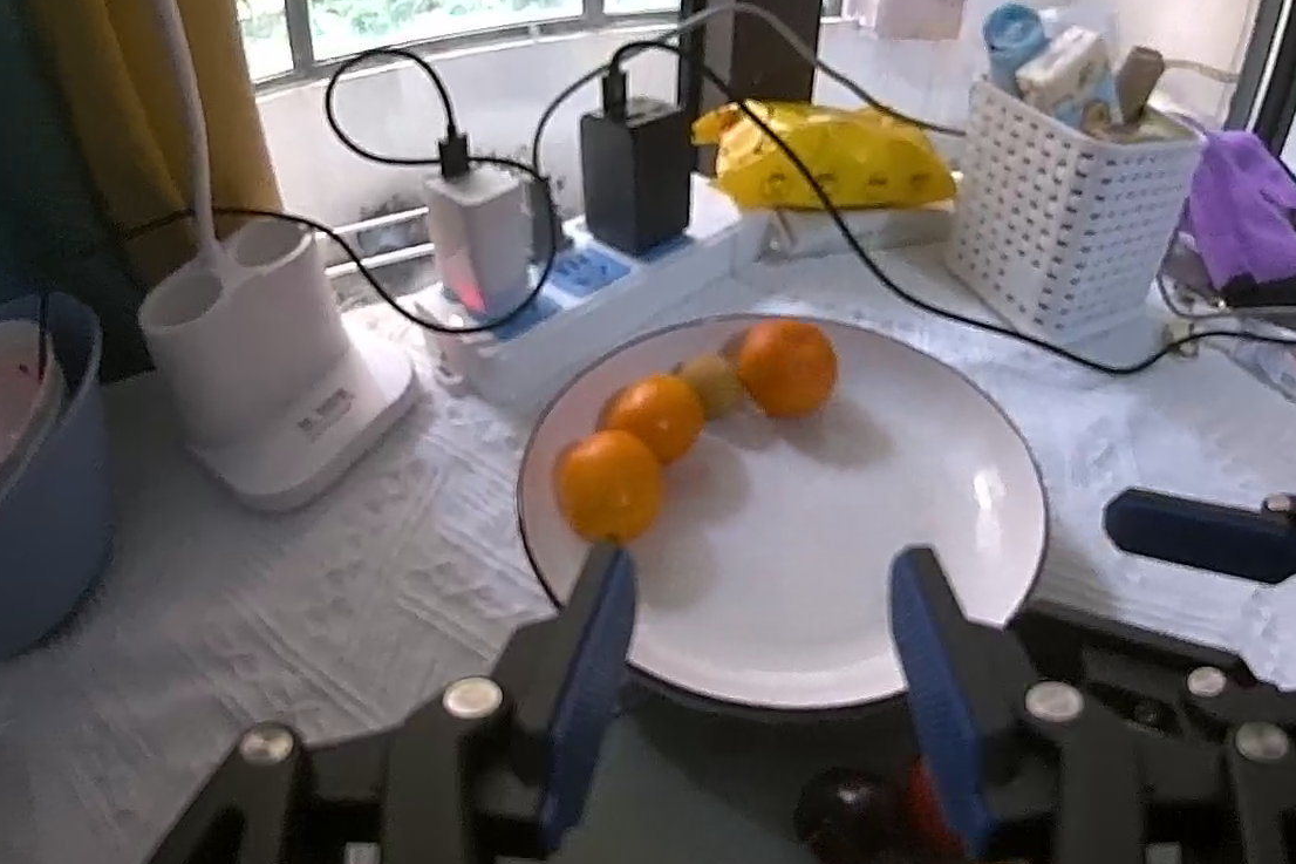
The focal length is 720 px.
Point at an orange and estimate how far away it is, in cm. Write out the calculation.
Pixel: (608, 483)
Edges: (556, 486), (662, 486)
Size in pixels = 662 - 556 = 106 px
Actual size: about 3.5 cm
Depth = focal length * actual size / size in pixels = 720 * 3.5 / 106 = 23.8 cm
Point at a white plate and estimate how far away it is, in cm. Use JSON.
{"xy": [764, 558], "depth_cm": 23.8}
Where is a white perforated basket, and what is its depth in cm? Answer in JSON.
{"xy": [1064, 224], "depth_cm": 30.6}
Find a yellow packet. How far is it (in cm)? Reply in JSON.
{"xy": [868, 156], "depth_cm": 37.2}
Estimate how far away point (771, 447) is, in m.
0.277
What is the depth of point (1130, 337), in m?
0.357
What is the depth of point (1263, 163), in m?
0.468
